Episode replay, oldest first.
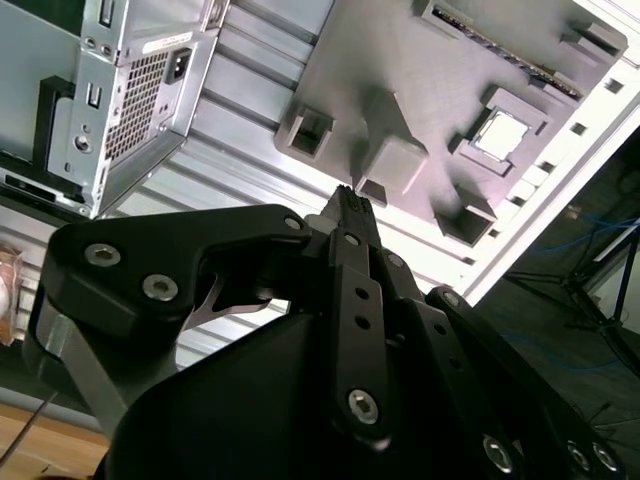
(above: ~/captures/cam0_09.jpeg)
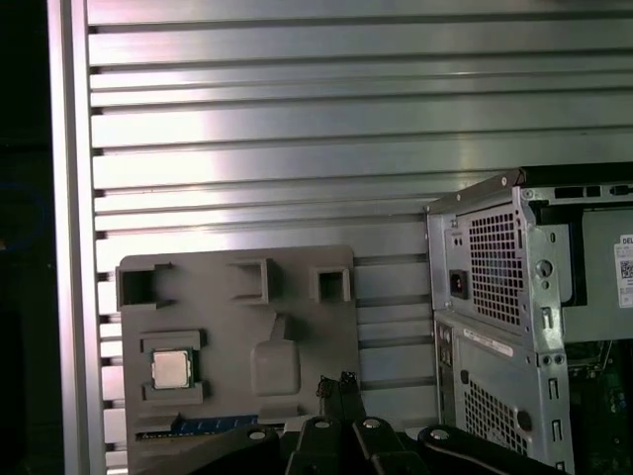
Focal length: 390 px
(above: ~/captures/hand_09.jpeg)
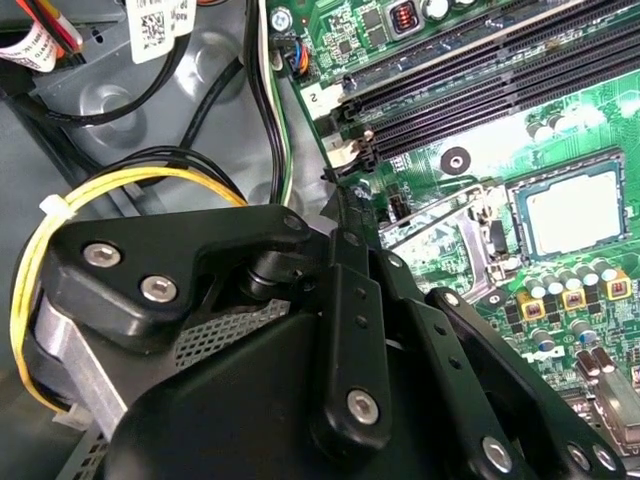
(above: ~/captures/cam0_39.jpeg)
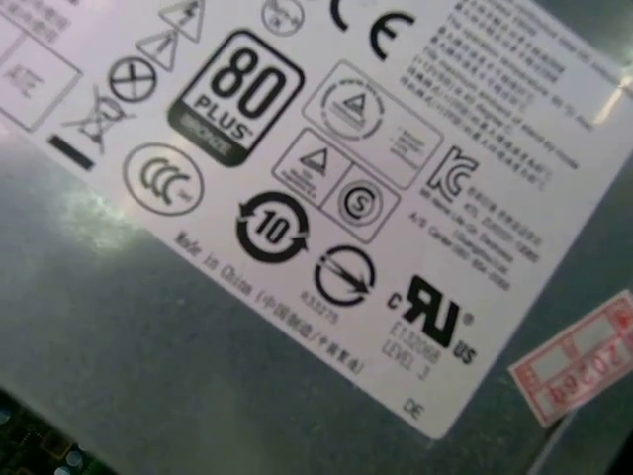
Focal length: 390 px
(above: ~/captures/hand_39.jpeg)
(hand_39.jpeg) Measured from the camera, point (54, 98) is 0.036 m away.
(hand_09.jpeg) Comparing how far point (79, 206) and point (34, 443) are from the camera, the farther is point (34, 443).
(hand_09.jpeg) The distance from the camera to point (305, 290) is 0.370 m.
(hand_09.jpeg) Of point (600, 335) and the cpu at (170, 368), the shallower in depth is point (600, 335).
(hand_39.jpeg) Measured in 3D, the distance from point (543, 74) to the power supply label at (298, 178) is 0.028 m.
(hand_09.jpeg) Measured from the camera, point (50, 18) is 0.379 m away.
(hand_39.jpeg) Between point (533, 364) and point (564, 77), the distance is 0.030 m.
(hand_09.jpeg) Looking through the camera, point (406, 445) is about 0.106 m away.
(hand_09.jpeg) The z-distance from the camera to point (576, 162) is 0.394 m.
